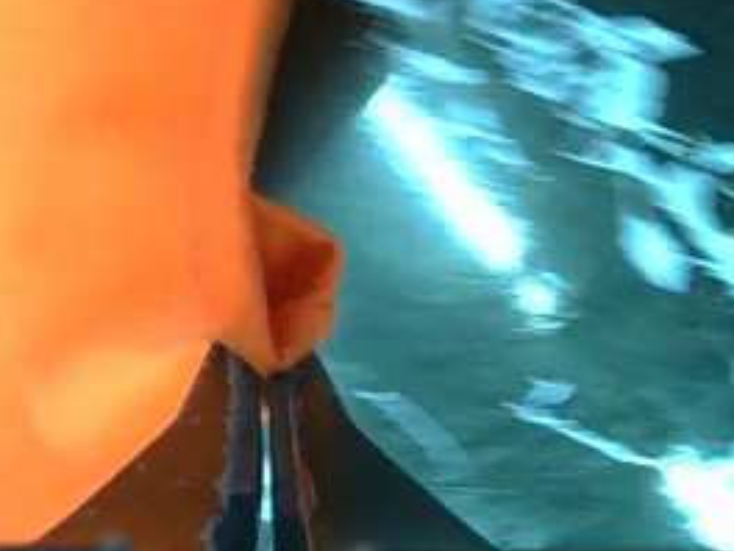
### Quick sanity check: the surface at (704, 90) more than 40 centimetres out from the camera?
no

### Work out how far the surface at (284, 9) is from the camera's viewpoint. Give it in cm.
20 centimetres

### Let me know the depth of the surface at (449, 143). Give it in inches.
8 inches

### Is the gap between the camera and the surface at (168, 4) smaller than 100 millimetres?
no

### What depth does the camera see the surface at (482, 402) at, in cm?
24 centimetres

